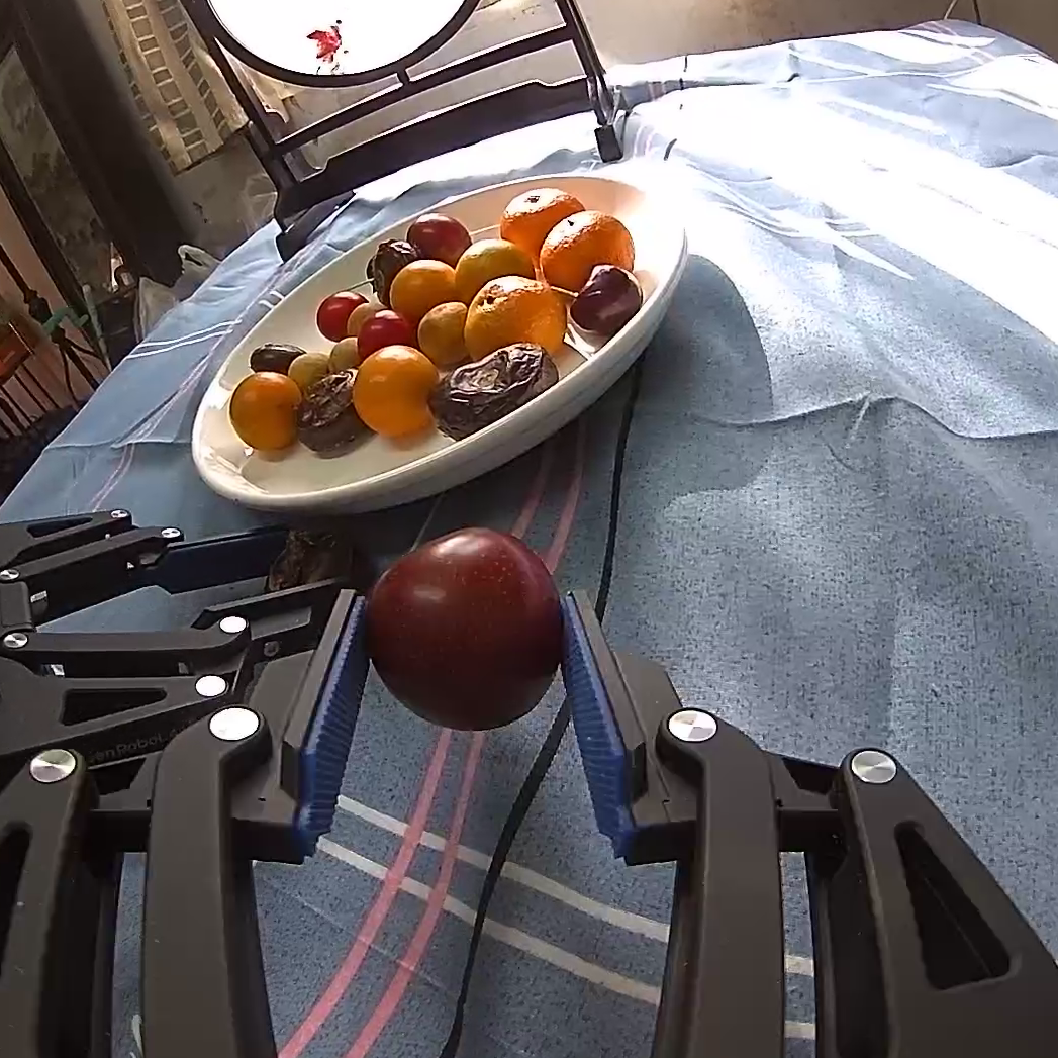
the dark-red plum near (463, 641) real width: 0.039 meters
